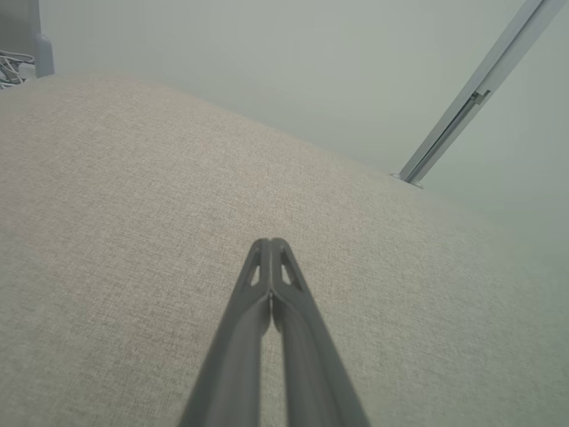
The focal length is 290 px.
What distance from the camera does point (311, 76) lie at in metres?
0.682

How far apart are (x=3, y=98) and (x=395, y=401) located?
41.5 centimetres

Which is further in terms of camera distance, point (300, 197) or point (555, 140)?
point (555, 140)

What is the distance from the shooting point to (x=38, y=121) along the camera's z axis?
24.5 cm

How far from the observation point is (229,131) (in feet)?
1.154

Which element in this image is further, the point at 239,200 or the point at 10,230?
the point at 239,200

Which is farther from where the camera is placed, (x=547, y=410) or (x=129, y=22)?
(x=129, y=22)

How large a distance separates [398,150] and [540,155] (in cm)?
36.0

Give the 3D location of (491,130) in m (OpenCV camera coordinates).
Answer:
(0.508, -0.204, 0.720)

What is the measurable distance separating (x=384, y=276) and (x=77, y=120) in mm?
311

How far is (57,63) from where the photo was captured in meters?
0.708

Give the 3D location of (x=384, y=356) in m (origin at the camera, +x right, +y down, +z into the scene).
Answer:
(0.066, 0.094, 0.185)

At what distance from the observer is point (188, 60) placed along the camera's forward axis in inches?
26.74

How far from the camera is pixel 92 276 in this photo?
0.155m

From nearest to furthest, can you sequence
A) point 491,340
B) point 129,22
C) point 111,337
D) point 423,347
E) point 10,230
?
point 111,337 < point 10,230 < point 423,347 < point 491,340 < point 129,22

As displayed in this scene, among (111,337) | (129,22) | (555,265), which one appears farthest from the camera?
(129,22)

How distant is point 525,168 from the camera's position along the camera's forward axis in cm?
76.3

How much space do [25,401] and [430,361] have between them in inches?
8.98

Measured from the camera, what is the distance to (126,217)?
0.193 metres

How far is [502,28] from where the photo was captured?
597 millimetres

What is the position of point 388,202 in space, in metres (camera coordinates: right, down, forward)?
(0.124, -0.013, 0.350)

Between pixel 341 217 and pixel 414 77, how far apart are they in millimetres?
548

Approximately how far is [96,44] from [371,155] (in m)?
0.729
